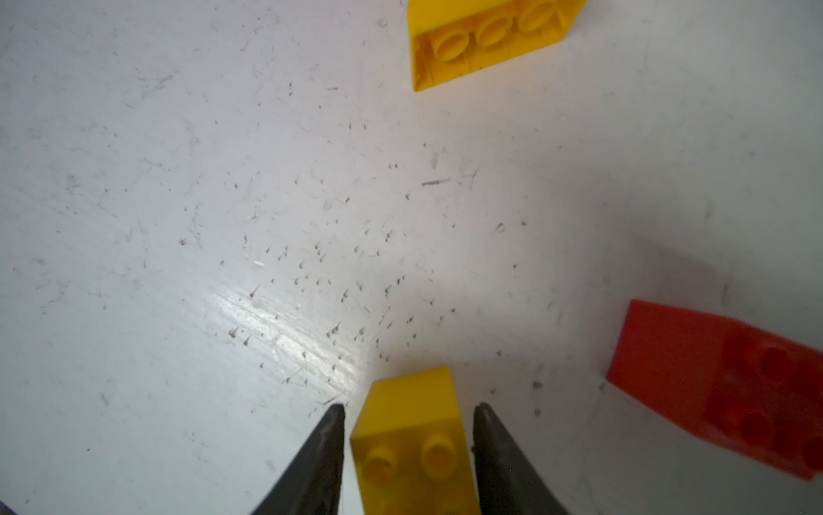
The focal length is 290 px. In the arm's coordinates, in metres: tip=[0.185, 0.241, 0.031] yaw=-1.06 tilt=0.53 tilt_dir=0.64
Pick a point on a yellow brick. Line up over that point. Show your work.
Yellow brick: at (409, 453)
Going straight down, the gripper lands at: (411, 419)
Error right in the image: about 0.001 m
Error up in the image: about 0.000 m
Image right, in the arm's axes = (cos(yaw), sin(yaw)) = (cos(-1.06), sin(-1.06)) = (0.489, -0.872)
Image up, in the arm's axes = (-sin(yaw), cos(yaw)) = (0.872, 0.489)
Move = error right * image right + error up * image up = 0.001 * (0.489, -0.872) + 0.000 * (0.872, 0.489) = (0.000, -0.001) m
New position = tip + move = (0.185, 0.241) + (0.000, -0.001) = (0.185, 0.240) m
Length of the move = sqrt(0.000^2 + (-0.001)^2) = 0.001 m
Already lined up (within 0.02 m)? 0.001 < 0.02, so yes
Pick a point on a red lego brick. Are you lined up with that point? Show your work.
Red lego brick: at (733, 381)
Going straight down, the gripper lands at: (411, 419)
Error right in the image: about 0.088 m
Error up in the image: about 0.018 m
Image right, in the arm's axes = (cos(yaw), sin(yaw)) = (cos(-1.06), sin(-1.06)) = (0.489, -0.872)
Image up, in the arm's axes = (-sin(yaw), cos(yaw)) = (0.872, 0.489)
Move = error right * image right + error up * image up = 0.088 * (0.489, -0.872) + 0.018 * (0.872, 0.489) = (0.059, -0.068) m
New position = tip + move = (0.185, 0.241) + (0.059, -0.068) = (0.244, 0.173) m
Length of the move = sqrt(0.059^2 + (-0.068)^2) = 0.090 m
Lined up (within 0.02 m)? 0.090 >= 0.02, so no
